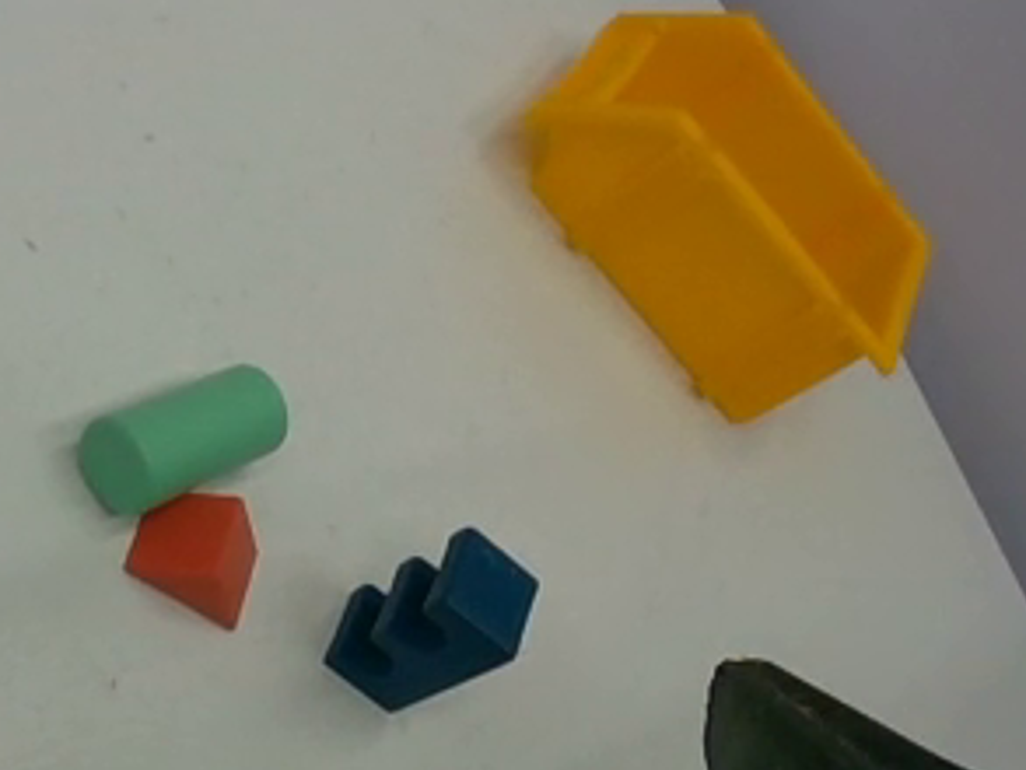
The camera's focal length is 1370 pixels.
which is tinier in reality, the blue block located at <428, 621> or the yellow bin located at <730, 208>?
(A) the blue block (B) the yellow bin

(A)

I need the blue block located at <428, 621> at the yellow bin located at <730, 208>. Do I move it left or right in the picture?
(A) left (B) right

(B)

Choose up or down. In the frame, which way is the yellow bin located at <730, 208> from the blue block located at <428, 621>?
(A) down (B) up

(B)

